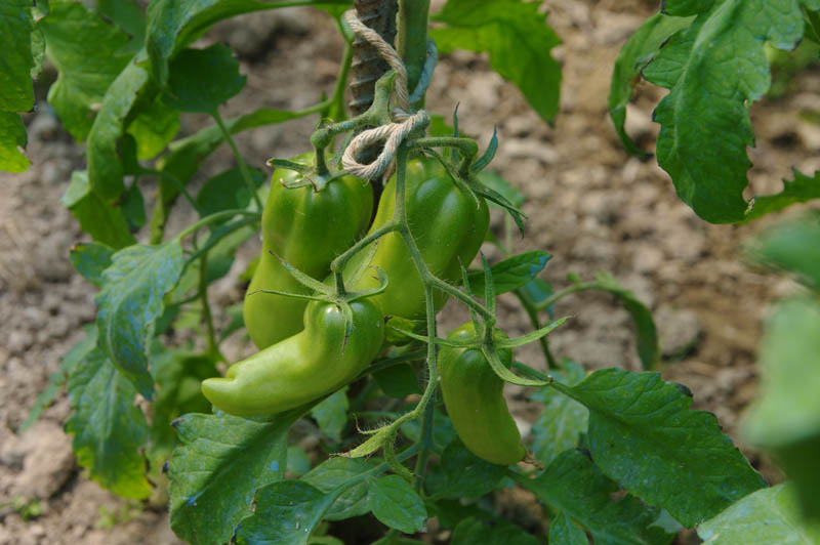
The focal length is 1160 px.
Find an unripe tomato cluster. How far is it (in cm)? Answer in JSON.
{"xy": [325, 329], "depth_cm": 47.2}
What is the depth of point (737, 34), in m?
0.460
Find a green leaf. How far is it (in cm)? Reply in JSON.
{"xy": [662, 445], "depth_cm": 51.8}
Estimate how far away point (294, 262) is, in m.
0.514
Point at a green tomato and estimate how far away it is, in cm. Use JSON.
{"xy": [301, 246], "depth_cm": 50.6}
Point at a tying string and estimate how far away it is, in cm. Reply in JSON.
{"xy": [399, 112], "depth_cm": 50.1}
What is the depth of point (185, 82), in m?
0.628
